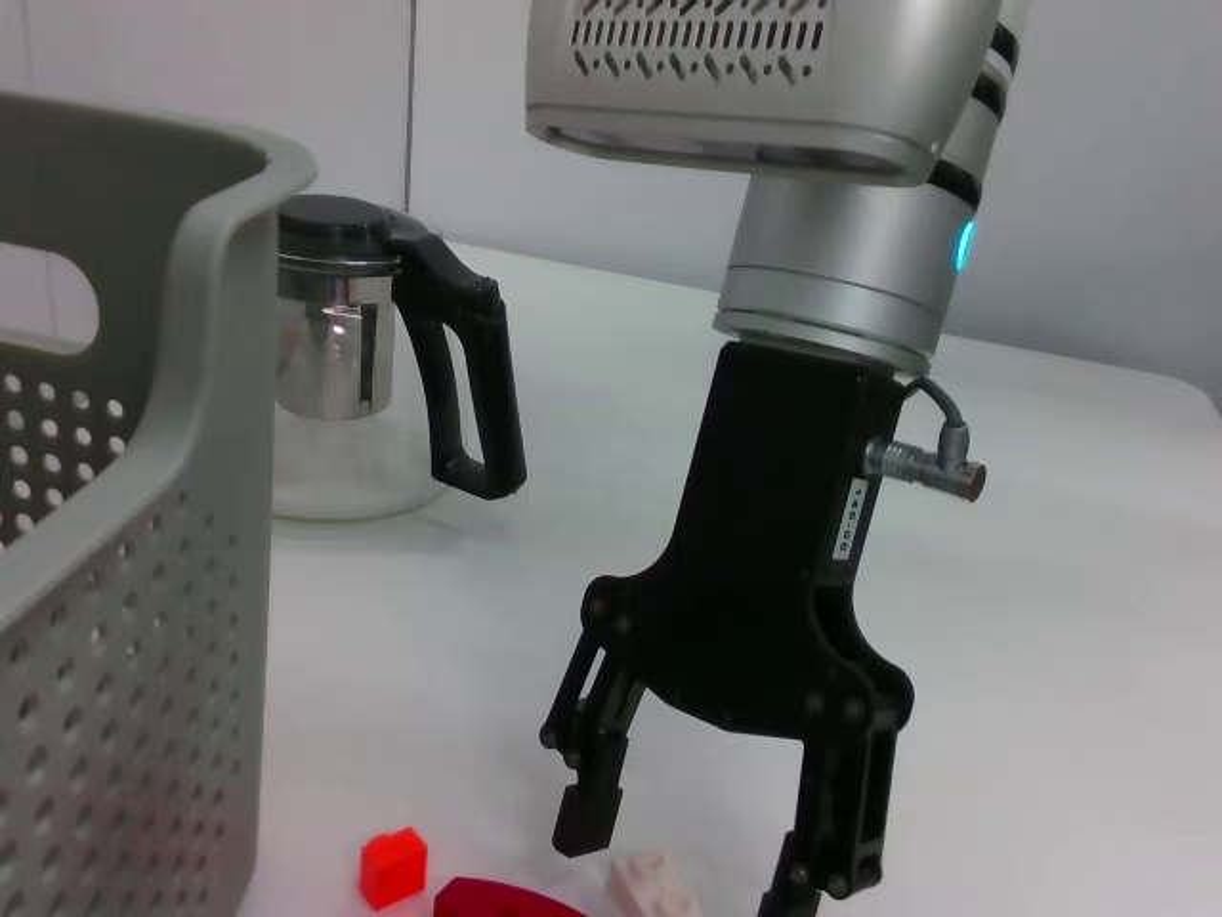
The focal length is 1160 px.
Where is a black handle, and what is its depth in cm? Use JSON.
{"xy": [434, 295], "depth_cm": 46.0}
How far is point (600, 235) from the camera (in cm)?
88.8
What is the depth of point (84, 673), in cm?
19.2
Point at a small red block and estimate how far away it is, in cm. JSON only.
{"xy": [392, 858], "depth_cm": 31.5}
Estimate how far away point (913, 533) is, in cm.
55.6
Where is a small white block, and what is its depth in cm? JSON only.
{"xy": [642, 879], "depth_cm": 32.7}
